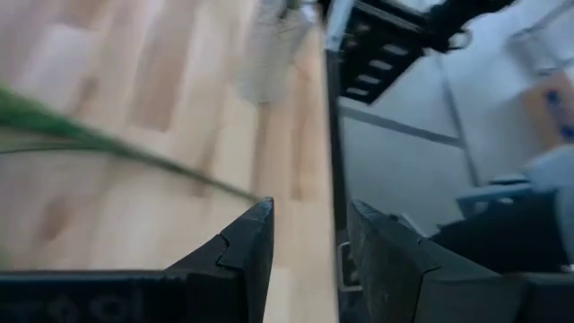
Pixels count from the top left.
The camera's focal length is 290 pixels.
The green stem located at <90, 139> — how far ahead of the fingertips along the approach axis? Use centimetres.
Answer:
That'd be 15.1 cm.
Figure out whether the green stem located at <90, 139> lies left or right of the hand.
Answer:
My answer: left.
